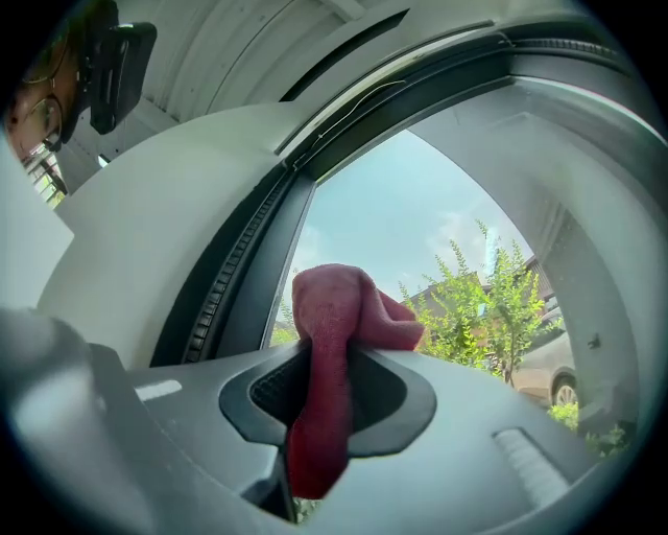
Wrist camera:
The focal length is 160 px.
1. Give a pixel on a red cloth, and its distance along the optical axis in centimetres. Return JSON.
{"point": [331, 308], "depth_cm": 10.0}
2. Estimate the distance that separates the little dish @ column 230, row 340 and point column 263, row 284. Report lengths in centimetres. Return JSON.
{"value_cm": null}
